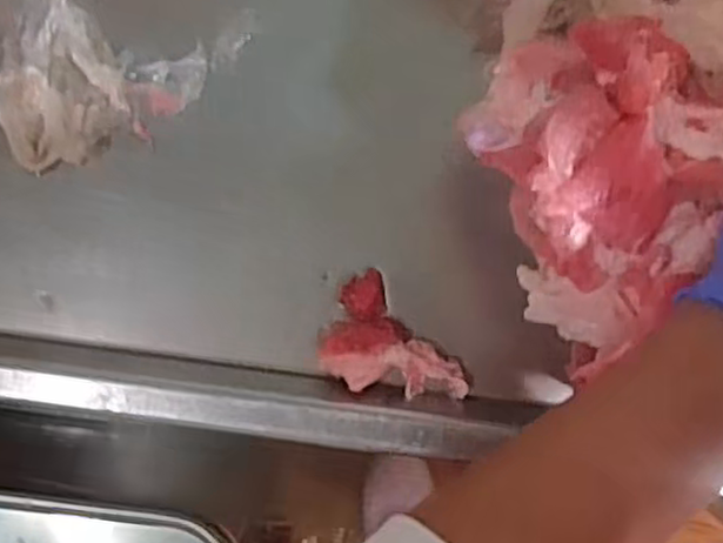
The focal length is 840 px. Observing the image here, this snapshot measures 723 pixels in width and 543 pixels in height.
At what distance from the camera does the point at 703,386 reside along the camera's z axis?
314mm

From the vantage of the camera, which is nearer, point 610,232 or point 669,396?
point 669,396

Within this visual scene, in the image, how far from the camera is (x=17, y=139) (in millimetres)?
535

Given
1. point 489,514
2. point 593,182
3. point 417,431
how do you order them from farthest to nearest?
1. point 417,431
2. point 593,182
3. point 489,514

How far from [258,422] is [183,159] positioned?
0.582 ft

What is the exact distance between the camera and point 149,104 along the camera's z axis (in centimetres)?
54.8

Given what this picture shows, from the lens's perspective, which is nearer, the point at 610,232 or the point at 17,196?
the point at 610,232

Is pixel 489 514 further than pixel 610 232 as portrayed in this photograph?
No

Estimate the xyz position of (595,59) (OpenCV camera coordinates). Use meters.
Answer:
(0.108, -0.098, 0.389)

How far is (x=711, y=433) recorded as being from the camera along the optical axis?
313mm

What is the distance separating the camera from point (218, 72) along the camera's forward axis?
54.8 centimetres

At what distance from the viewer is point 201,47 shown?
0.55 metres

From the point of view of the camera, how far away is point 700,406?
1.027ft

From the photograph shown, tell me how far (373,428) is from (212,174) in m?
0.19

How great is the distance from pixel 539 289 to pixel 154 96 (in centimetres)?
28.0

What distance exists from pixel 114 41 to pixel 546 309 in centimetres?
32.4

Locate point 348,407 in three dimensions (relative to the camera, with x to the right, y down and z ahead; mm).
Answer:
(-8, 84, 520)

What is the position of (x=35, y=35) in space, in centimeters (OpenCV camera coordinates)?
(-20.5, -14.8, 54.4)

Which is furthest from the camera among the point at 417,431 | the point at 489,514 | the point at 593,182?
the point at 417,431

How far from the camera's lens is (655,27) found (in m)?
0.39

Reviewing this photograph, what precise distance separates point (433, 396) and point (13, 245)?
28.7 centimetres

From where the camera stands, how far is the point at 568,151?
14.93 inches

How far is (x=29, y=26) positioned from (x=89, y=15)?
3.8 centimetres
